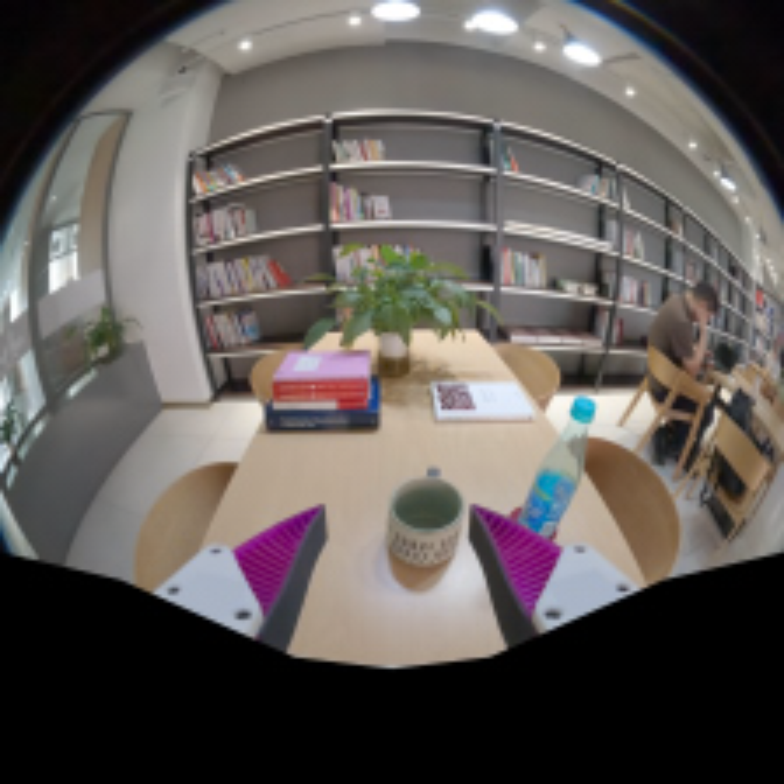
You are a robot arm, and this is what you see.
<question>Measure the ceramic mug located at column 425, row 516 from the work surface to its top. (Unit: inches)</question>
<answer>It stands 3.6 inches high.</answer>
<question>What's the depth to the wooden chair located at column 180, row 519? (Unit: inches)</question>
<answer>The camera is 18.8 inches from the wooden chair located at column 180, row 519.</answer>
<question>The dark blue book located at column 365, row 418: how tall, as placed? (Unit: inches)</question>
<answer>I'd say 1.8 inches.</answer>
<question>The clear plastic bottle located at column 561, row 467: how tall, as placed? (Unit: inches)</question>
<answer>It's 8.9 inches tall.</answer>
